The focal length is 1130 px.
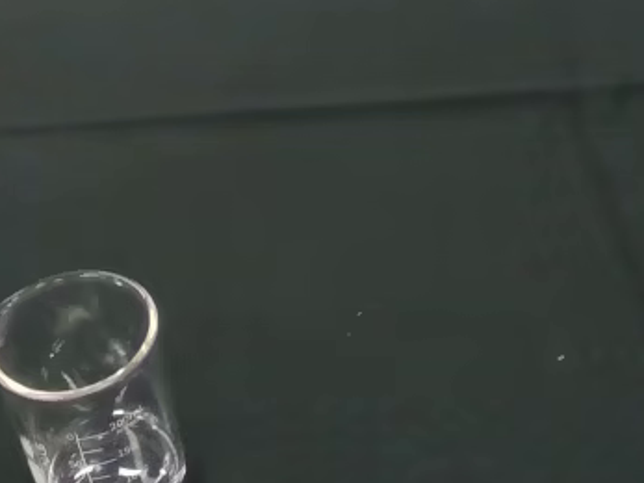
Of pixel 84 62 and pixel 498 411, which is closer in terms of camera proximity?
pixel 498 411

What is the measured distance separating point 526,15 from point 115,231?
320mm

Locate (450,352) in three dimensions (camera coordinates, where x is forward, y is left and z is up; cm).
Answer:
(54.4, -6.1, -5.3)

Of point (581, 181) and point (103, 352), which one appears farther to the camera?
point (581, 181)

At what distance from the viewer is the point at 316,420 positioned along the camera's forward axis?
0.517 metres

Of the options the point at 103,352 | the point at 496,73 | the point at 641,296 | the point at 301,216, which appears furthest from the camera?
the point at 496,73

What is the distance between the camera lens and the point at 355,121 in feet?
2.241

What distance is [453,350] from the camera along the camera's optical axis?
1.786ft

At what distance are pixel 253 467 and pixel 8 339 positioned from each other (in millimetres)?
124

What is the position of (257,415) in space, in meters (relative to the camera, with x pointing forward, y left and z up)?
(0.520, 0.030, -0.080)

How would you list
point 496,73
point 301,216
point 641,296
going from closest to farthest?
point 641,296
point 301,216
point 496,73

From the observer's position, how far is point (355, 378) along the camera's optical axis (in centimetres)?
53.4

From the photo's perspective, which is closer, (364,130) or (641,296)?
(641,296)

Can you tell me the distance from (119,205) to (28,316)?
18.8cm

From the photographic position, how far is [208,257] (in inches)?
23.65

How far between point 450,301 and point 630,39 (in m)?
0.263

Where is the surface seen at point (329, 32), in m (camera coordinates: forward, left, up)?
(0.759, -0.005, 0.140)

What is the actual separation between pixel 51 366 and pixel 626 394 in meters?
0.256

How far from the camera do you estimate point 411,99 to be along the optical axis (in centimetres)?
69.8

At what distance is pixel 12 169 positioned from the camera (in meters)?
0.664

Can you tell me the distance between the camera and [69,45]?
76.2 cm

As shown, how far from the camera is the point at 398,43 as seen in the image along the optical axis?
74.4 centimetres

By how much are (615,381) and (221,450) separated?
0.182 metres
